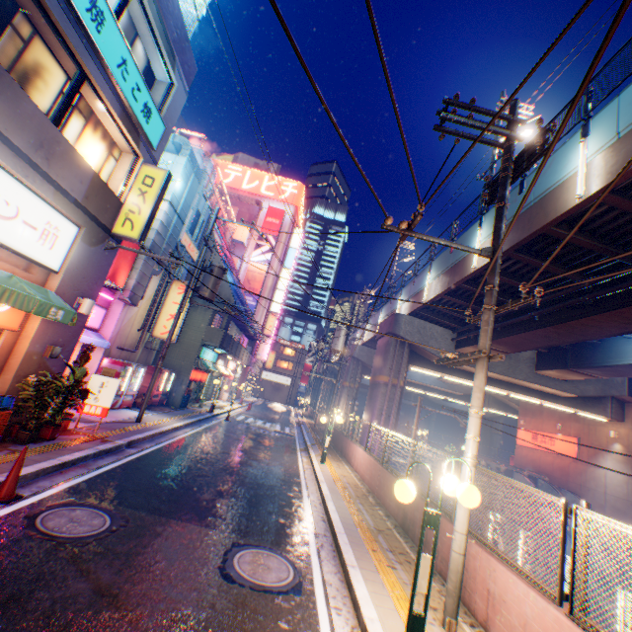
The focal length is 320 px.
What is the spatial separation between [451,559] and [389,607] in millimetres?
1184

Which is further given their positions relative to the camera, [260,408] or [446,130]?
[260,408]

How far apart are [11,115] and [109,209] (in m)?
3.22

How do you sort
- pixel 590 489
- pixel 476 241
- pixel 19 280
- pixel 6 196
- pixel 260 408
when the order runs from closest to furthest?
pixel 6 196 → pixel 19 280 → pixel 476 241 → pixel 590 489 → pixel 260 408

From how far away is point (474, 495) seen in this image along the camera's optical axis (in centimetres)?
396

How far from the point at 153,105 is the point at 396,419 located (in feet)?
65.2

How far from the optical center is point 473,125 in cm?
663

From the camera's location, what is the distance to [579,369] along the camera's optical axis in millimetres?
17750

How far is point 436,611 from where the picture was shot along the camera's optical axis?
16.4ft

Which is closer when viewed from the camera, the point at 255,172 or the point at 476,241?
the point at 476,241

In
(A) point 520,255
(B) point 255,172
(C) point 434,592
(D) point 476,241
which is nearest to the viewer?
(C) point 434,592

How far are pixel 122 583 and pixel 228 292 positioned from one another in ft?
60.5

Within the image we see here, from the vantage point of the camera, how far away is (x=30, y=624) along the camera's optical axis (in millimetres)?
3242

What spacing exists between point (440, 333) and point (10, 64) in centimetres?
2109

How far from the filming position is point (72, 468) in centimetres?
719

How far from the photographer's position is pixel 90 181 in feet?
26.4

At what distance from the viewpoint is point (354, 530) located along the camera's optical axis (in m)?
7.39

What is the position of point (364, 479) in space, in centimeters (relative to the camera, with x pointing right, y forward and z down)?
(193, 1249, 646)

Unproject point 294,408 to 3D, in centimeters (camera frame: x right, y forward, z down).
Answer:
(-395, 5875, 1717)

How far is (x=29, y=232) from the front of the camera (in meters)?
6.91

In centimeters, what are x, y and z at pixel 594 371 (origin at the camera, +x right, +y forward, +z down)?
(1533, 1736, 307)

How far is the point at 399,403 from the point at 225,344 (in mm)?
12490
